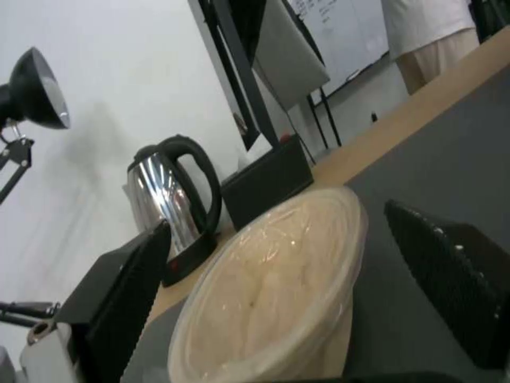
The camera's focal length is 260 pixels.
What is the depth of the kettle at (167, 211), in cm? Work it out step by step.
True size: about 19.7 cm
Endpoints: (137, 224), (220, 191)
Size in pixels = sqrt((220 - 137)^2 + (224 - 191)^2) = 89 px
Distance from the camera = focal length * true size / size in pixels = 260 * 19.7 / 89 = 57.6 cm
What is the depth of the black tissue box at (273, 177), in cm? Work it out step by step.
True size: about 21.0 cm
Endpoints: (227, 209), (305, 157)
Size in pixels = sqrt((305 - 227)^2 + (209 - 157)^2) = 94 px
Distance from the camera = focal length * true size / size in pixels = 260 * 21.0 / 94 = 58.1 cm
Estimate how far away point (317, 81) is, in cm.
170.7
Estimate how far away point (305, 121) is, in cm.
260.6
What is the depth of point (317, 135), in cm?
262.8
